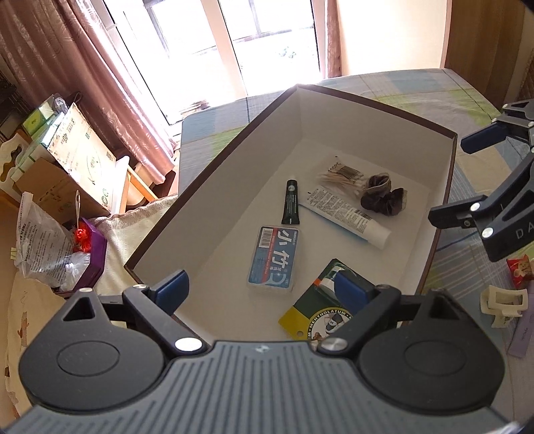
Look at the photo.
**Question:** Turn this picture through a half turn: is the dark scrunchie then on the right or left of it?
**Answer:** left

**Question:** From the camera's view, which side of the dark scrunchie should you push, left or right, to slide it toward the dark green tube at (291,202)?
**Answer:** right

